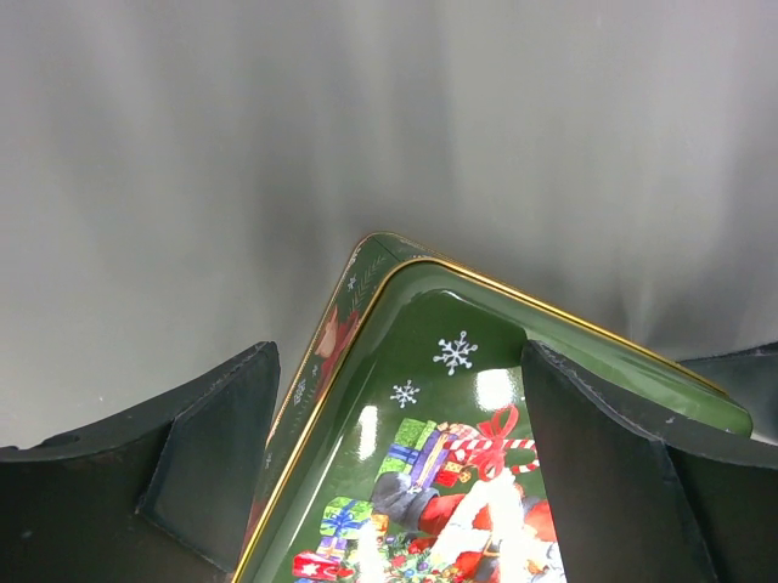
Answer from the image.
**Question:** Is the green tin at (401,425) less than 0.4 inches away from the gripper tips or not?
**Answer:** no

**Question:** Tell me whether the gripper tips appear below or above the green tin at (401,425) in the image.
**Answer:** above

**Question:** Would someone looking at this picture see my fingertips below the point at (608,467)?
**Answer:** no

